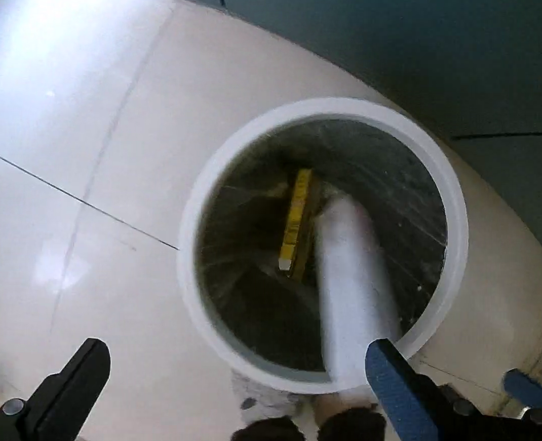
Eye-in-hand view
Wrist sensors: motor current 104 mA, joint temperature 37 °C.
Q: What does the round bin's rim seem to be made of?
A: The rim seems to be made of plastic.
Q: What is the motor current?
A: The motor current is 104 mA.
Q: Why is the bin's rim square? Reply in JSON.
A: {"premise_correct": false, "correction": "The bin's rim is round, not square."}
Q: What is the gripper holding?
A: Apparently nothing; its jaws are open
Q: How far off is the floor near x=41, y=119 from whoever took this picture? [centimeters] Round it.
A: 42 cm
